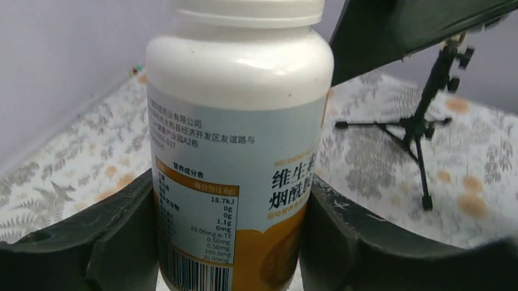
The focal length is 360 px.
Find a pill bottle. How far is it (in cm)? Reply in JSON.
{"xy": [239, 61], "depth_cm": 7.6}
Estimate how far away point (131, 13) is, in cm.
71.2
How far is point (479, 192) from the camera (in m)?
0.524
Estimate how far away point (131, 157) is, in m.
0.599
